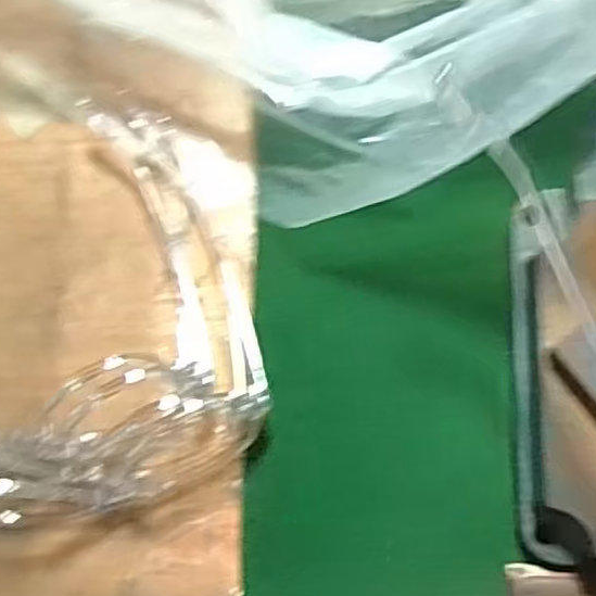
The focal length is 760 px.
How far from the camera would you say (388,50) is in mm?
303

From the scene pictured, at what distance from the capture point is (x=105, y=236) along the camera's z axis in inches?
13.23

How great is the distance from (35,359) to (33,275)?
0.038m

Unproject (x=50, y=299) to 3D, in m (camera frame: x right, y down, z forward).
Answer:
(-0.109, 0.001, 0.330)

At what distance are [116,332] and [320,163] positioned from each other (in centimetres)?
11.2

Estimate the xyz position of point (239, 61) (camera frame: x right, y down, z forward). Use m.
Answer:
(-0.023, -0.092, 0.305)

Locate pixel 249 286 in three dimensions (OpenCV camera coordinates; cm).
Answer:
(-2.1, -0.5, 32.1)

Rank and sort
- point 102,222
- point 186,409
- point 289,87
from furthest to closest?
point 102,222, point 289,87, point 186,409

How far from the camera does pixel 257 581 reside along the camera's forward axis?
11.62 inches

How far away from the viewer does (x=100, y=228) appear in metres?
0.337

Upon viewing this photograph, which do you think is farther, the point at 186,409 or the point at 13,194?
the point at 13,194

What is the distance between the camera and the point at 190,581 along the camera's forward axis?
0.302m

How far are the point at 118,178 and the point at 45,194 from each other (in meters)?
0.035

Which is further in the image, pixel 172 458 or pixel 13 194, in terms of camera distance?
pixel 13 194

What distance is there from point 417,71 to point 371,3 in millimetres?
50

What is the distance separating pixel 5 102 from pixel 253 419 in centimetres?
18.8

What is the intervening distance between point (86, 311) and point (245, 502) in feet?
0.354

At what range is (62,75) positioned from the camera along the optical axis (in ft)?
1.143

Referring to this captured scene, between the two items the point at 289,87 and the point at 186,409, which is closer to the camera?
the point at 186,409

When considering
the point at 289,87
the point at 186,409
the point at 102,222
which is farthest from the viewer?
the point at 102,222

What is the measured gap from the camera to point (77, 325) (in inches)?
12.82

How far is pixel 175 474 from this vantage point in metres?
0.309

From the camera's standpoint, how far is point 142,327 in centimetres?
32.8
